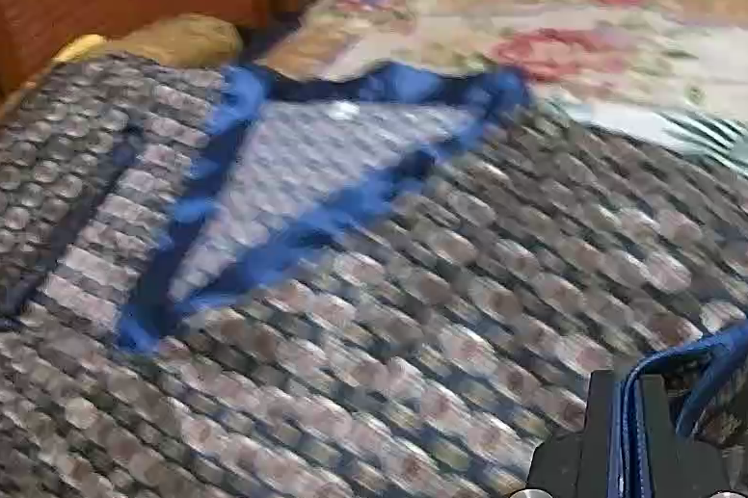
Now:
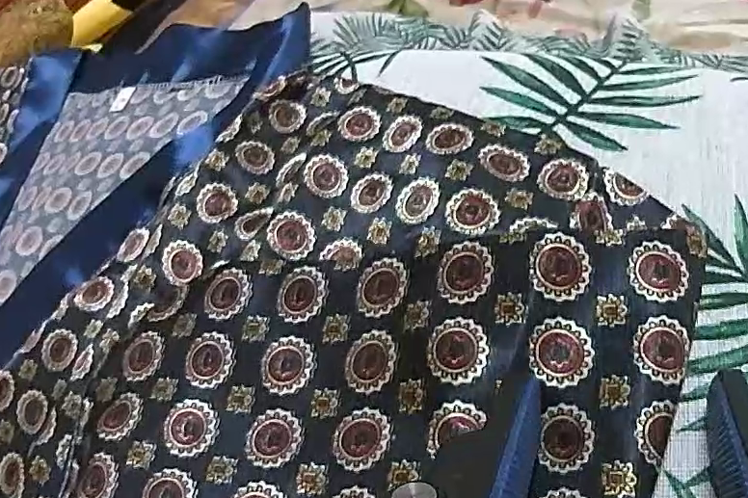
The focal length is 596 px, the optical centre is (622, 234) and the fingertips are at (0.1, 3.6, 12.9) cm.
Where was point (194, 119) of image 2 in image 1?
[437, 135]
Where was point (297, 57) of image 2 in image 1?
[521, 97]
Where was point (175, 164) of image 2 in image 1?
[440, 159]
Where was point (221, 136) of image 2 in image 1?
[473, 148]
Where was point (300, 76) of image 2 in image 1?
[529, 111]
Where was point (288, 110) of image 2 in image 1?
[527, 135]
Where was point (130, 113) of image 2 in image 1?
[358, 123]
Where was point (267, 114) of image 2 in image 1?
[510, 136]
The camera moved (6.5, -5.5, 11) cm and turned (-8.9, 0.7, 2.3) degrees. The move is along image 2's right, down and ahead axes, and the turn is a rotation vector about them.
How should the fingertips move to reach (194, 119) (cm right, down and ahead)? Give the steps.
Same point in image 1: (437, 135)
Lens distortion: too large to triangulate
Estimated depth ≈ 19.7 cm
Right of the camera ≈ -17.8 cm
Down from the camera ≈ -4.8 cm
From the fingertips = (right, down, depth) - fingertips = (-17.8, -4.8, 19.7) - (0.1, 3.6, 12.9) = (-17.9, -8.4, 6.8) cm
Would the fingertips close on that exact spot? no
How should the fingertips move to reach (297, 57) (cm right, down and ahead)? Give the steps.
Same point in image 1: (521, 97)
Lens distortion: too large to triangulate
Estimated depth ≈ 20.1 cm
Right of the camera ≈ -12.8 cm
Down from the camera ≈ -7.0 cm
From the fingertips = (right, down, depth) - fingertips = (-12.8, -7.0, 20.1) - (0.1, 3.6, 12.9) = (-12.9, -10.6, 7.2) cm
Would the fingertips close on that exact spot? no
